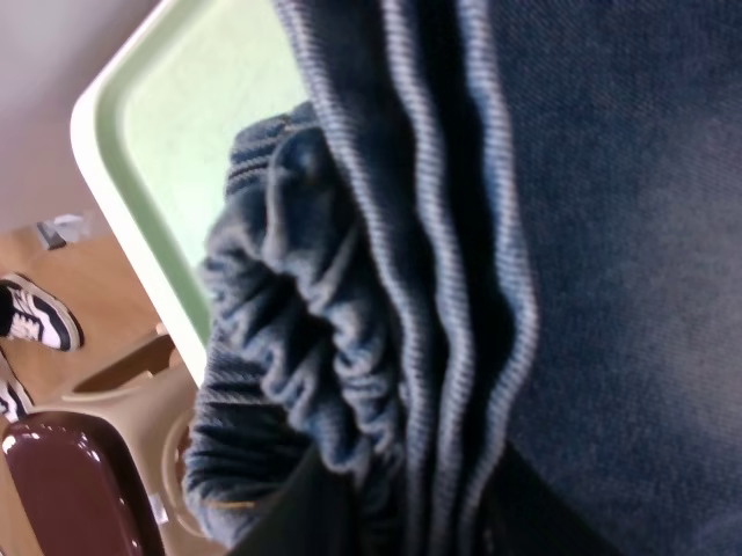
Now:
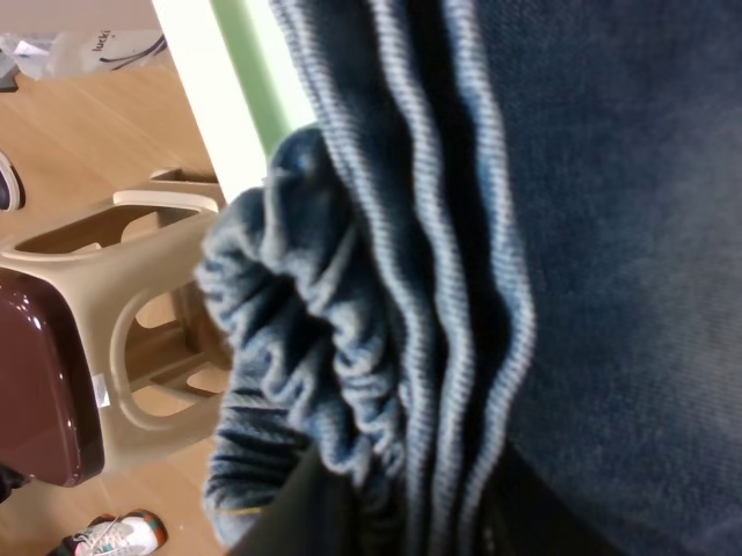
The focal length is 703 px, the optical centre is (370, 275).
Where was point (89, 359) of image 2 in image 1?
[145, 481]
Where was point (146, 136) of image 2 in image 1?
hidden
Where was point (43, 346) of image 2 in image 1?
[103, 476]
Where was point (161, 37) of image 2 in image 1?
hidden
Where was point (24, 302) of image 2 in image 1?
[83, 439]
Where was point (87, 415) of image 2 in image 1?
[149, 532]
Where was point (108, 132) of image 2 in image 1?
hidden
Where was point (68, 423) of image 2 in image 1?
[133, 543]
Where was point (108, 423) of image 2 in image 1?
[169, 537]
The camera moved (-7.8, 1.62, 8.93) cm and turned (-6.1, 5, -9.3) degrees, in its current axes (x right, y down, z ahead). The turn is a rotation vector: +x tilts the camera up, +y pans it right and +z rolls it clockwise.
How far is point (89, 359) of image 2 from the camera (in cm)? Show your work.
Same point in image 1: (145, 481)
Lens distortion: small
Corrected for the turn = (145, 481) rotated by (6.1, -5, 9.3) degrees = (56, 364)
Shift in x = 56 − 89 = -33 px
Pixels from centre = 56 − 370 = -314 px
Depth = (focal length × move right − pixels from centre × move ahead) ÷ shift = (703 × (-7.8) − (-314) × 8.93) ÷ (-33) = (-5483.4 − (-2804.02)) ÷ (-33) = -2679.38 ÷ (-33) = 81.2 cm
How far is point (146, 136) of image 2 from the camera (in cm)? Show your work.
Same point in image 1: hidden, so can't triangulate
Depth ≈ 124.3 cm
